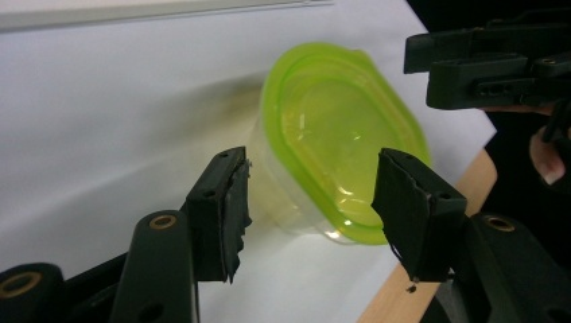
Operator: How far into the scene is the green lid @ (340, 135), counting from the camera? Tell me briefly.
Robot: Close to 14.0 centimeters.
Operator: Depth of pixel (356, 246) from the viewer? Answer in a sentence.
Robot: It's 19.6 centimeters away.
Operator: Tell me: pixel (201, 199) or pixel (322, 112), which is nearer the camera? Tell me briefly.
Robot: Pixel (201, 199), I think.
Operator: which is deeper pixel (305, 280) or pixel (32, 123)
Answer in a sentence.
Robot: Pixel (305, 280) is deeper.
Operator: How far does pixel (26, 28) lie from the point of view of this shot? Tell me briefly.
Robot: 13.6 centimeters from the camera.
